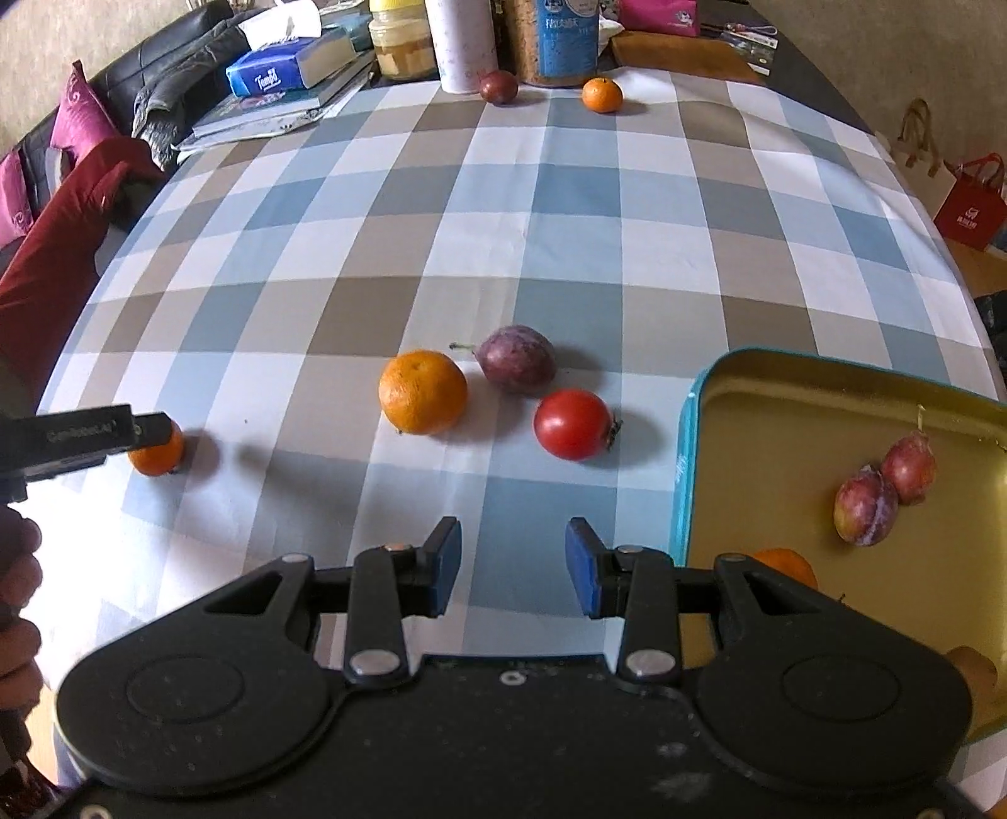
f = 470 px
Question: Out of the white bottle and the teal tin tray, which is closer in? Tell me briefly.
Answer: The teal tin tray.

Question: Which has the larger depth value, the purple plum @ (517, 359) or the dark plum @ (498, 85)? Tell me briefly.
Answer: Looks like the dark plum.

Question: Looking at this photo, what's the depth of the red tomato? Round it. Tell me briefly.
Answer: Roughly 21 cm from the viewpoint.

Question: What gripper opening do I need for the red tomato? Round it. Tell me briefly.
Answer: 4 cm

